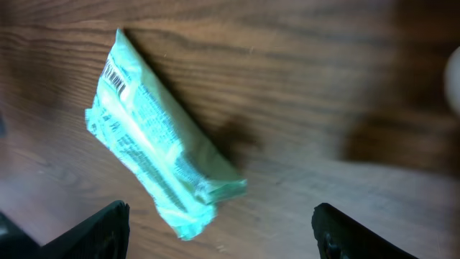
tcp to the teal packet at pixel (139, 122) along the approach axis, how far
Answer:
~5.3 cm
How far above or below the gripper's pointing line is the teal packet at pixel (139, 122) in the wrist camera image?
Answer:
Up by 1.8 cm
Lateral shift needed to align the end effector with the teal packet at pixel (139, 122)?
Answer:
Left by 5.2 cm
